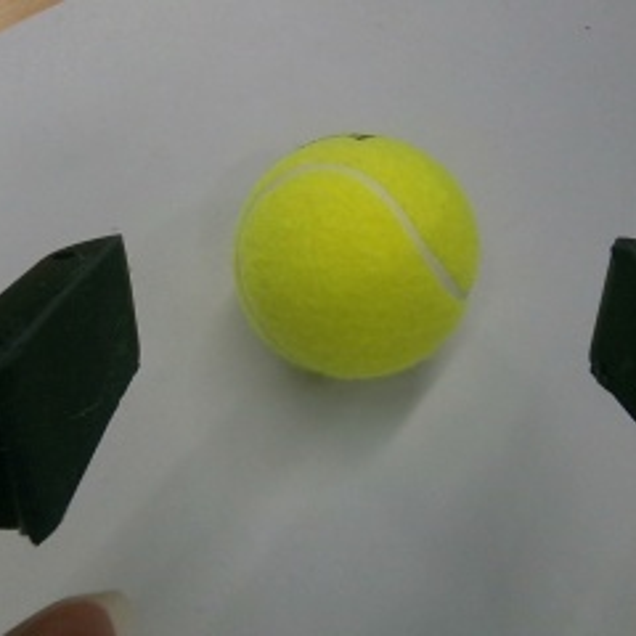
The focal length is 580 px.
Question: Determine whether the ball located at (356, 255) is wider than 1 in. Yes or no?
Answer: yes

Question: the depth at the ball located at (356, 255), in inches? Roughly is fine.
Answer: 5 in

